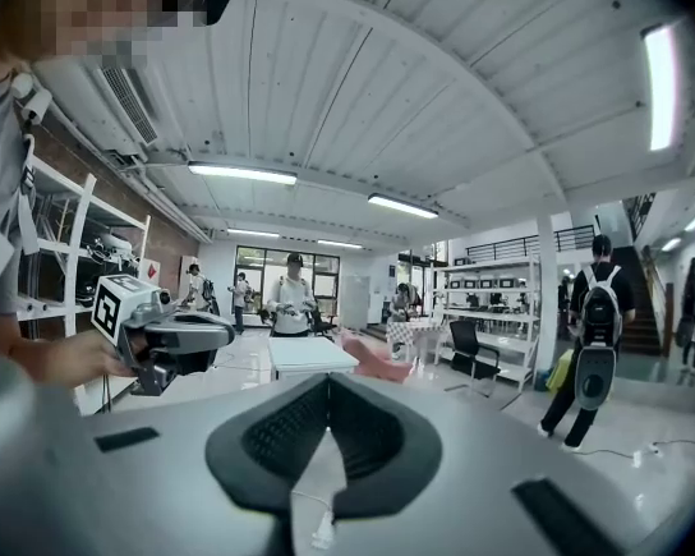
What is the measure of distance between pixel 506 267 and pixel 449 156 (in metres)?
2.036

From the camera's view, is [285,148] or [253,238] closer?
[285,148]

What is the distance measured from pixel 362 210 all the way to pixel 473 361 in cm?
289.4

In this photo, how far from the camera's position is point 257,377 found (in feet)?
7.344

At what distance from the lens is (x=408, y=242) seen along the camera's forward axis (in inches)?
187.81

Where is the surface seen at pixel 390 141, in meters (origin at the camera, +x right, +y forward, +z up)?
(0.450, 1.723, 1.375)

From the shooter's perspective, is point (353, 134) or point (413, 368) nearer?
point (353, 134)

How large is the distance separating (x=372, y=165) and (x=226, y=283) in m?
4.201

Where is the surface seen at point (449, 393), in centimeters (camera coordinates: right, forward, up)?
(133.4, 215.2, -146.6)

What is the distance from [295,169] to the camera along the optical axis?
2.149 metres

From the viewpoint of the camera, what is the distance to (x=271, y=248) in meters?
4.535

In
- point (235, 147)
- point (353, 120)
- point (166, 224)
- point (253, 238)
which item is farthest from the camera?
point (253, 238)

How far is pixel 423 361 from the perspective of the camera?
3399mm

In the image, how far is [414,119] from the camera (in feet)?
4.639

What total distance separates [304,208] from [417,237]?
2875 mm

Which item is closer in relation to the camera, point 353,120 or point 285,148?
point 353,120

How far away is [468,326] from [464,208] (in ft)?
6.522

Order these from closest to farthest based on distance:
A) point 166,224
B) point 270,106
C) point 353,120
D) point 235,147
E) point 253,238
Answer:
point 270,106 → point 353,120 → point 235,147 → point 166,224 → point 253,238

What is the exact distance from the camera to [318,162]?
2113mm

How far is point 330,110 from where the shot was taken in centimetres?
136.9

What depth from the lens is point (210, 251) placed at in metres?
4.154

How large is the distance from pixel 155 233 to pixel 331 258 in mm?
3879

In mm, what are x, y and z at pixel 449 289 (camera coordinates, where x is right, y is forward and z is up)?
(1859, 3364, -203)
